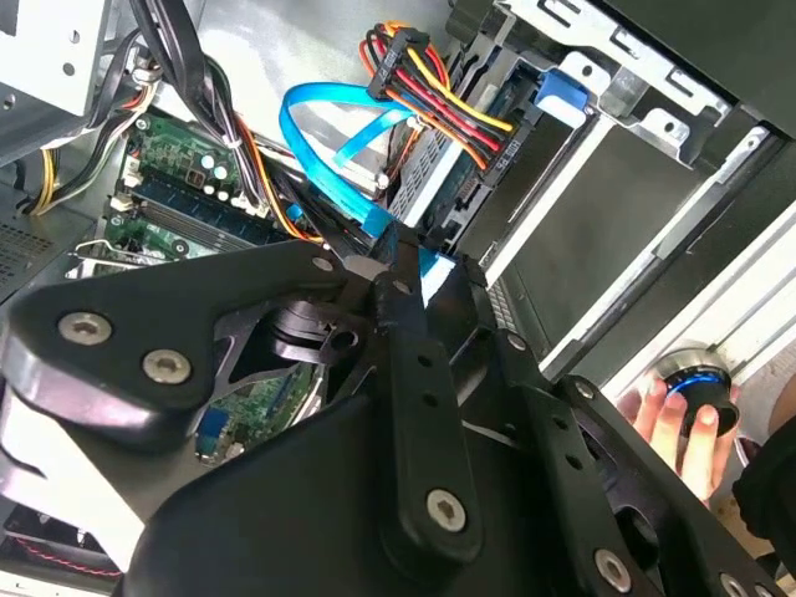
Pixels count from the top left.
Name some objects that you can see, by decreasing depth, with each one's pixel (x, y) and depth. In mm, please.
green motherboard: [258, 412]; 432 mm
green motherboard: [124, 231]; 335 mm
green motherboard: [166, 146]; 305 mm

